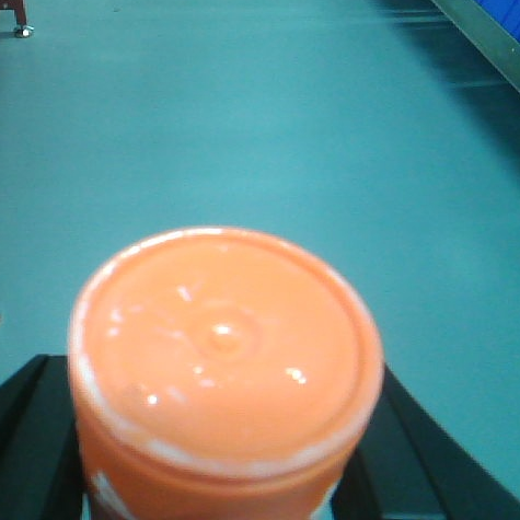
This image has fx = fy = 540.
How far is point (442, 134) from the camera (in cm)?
186.4
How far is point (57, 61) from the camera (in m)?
1.936
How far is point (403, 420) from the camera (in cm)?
9.6
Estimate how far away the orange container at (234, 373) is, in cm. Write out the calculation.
Actual size: about 5.1 cm
Edges: (69, 373), (381, 373)
Apparent size = 381 - 69 = 312 px
Depth = focal length * actual size / apparent size = 540 * 5.1 / 312 = 8.8 cm
